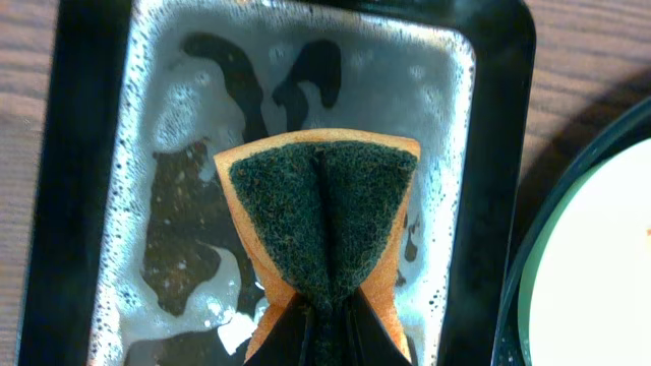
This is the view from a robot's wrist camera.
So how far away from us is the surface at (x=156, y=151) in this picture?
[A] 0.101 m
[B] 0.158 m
B
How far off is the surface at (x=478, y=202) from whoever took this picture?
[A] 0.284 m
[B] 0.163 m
B
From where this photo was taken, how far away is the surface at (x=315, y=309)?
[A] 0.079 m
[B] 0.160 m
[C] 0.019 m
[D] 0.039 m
A
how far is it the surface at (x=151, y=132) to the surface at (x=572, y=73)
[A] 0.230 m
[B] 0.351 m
A
